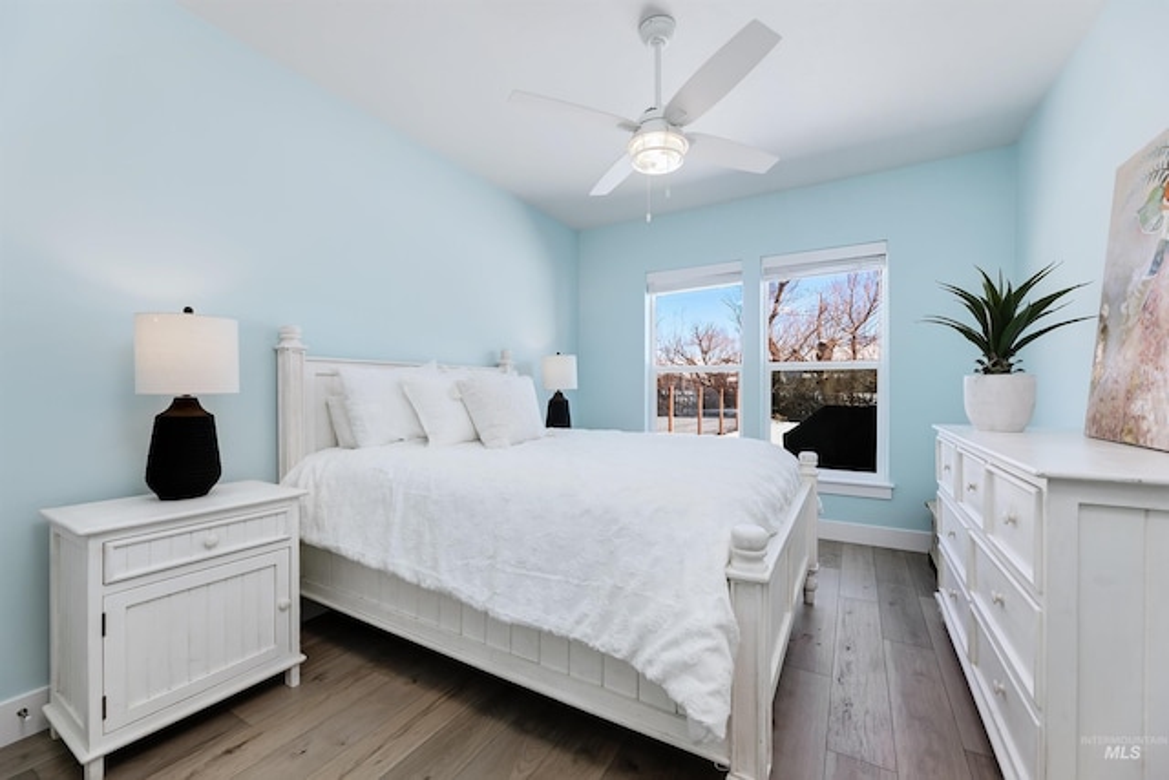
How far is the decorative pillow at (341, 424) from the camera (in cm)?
244.9
